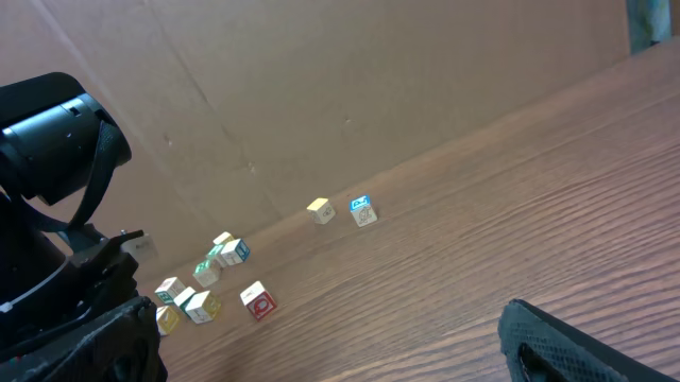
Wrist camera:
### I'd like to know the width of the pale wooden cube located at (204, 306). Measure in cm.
Roughly 4.2 centimeters.

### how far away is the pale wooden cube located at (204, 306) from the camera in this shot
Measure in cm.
Roughly 46.8 centimeters.

